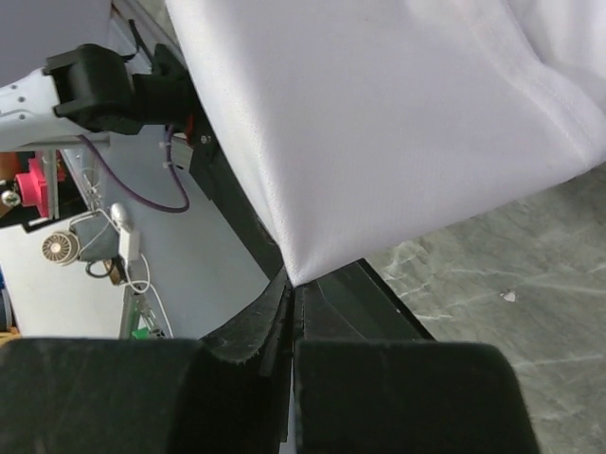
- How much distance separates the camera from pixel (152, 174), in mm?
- ~644 mm
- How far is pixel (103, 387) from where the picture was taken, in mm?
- ~31 mm
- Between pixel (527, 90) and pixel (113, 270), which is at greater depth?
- pixel (113, 270)
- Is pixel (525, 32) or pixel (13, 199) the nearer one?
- pixel (525, 32)
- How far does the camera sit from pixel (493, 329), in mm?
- ~261 mm
